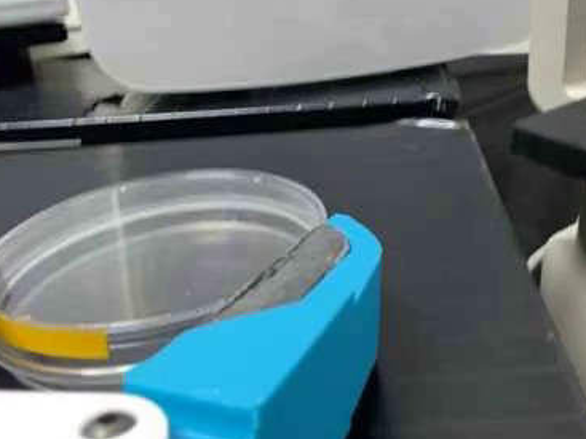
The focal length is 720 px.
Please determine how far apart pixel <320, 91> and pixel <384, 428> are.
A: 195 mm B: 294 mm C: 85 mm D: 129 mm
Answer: B: 294 mm
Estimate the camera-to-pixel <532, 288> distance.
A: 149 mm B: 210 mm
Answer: B: 210 mm
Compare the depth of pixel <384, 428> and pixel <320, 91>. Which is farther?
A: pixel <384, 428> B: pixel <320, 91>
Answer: B: pixel <320, 91>
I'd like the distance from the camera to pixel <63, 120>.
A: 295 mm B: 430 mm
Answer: B: 430 mm
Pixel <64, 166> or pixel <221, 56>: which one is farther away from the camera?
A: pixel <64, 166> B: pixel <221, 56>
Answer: B: pixel <221, 56>
